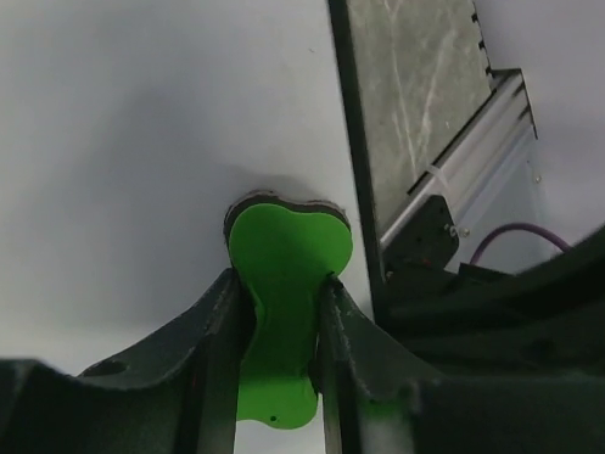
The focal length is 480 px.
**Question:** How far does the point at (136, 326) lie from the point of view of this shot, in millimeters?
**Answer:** 148

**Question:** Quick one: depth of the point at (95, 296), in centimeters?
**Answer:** 14.5

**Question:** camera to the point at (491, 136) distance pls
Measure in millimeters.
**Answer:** 484

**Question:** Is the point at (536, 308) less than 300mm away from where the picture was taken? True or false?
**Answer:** true

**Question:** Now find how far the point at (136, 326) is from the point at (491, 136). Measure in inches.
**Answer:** 17.1

